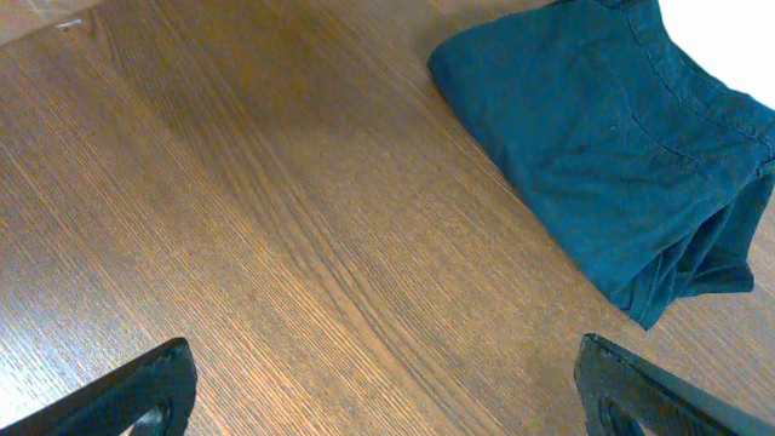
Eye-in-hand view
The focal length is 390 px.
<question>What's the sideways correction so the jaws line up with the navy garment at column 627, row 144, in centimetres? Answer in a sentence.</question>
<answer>Compared with the fingertips, the navy garment at column 627, row 144 sits off to the side by 19.6cm to the right.</answer>
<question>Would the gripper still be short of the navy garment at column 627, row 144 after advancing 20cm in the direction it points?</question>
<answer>Yes.</answer>
